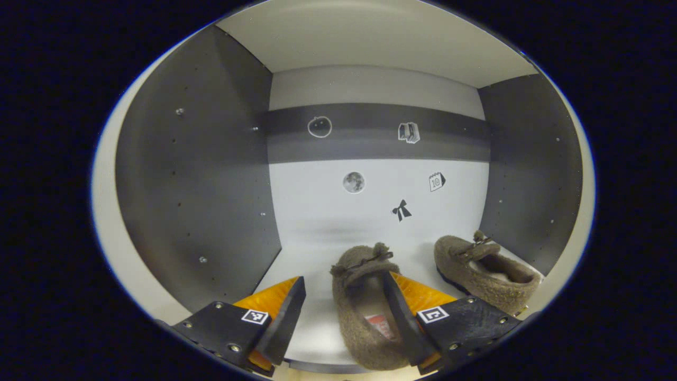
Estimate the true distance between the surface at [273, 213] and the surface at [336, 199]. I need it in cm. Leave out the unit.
13.9
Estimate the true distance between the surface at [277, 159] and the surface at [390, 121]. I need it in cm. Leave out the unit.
23.8
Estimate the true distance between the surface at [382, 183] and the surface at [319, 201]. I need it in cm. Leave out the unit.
13.2
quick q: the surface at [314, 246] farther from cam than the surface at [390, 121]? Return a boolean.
True
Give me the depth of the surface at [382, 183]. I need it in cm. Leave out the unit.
32.8
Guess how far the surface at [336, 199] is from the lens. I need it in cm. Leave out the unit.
33.6
